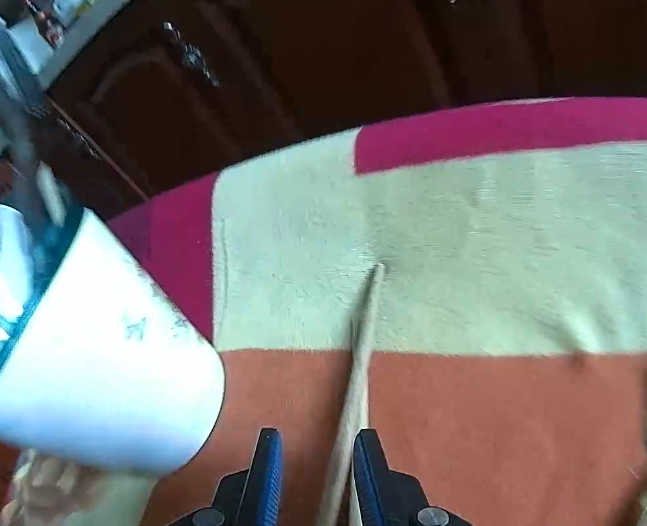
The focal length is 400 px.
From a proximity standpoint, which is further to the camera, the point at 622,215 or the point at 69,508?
the point at 69,508

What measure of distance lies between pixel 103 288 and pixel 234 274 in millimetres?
91

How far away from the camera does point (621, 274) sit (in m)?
0.126

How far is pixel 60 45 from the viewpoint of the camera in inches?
22.17

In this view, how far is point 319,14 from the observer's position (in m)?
0.492

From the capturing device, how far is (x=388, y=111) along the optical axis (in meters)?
0.598

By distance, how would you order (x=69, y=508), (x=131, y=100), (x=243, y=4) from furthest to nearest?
(x=131, y=100), (x=243, y=4), (x=69, y=508)

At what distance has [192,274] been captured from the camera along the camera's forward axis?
24.1 centimetres

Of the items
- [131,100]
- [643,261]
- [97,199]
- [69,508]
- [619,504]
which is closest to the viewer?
[619,504]

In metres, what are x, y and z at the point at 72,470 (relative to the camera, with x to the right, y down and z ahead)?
(-0.183, 0.141, 0.220)

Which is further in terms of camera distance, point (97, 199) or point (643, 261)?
point (97, 199)

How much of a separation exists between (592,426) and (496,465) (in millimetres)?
39

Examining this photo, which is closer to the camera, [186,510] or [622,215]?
[622,215]

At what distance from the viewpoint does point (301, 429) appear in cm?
16.5

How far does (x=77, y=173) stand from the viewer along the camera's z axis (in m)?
0.897

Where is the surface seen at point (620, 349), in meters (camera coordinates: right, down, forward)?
(0.113, 0.026, 0.119)

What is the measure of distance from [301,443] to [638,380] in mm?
142

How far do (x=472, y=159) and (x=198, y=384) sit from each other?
0.539ft

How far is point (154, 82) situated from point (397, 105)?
16.80 inches

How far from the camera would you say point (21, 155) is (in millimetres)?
96

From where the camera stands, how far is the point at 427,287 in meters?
0.168

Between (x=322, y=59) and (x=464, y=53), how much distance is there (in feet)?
0.671

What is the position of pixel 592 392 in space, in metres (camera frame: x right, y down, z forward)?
(0.099, 0.041, 0.117)
